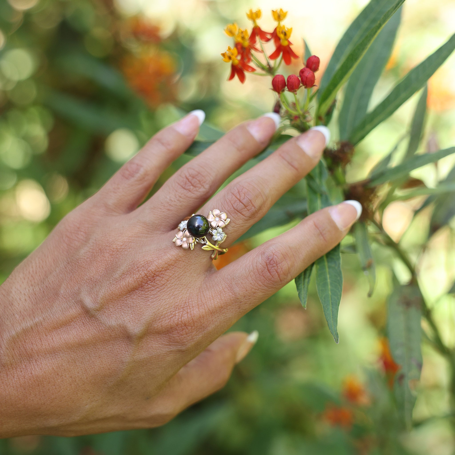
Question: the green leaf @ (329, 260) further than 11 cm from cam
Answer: Yep.

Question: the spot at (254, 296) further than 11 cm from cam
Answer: Yep.

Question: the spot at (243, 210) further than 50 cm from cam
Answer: Nope.

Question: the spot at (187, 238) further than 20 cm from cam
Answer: Yep.

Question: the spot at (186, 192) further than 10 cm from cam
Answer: Yep.

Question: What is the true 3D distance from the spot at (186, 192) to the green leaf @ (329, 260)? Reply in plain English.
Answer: Straight-line distance, the spot at (186, 192) to the green leaf @ (329, 260): 7.2 cm.

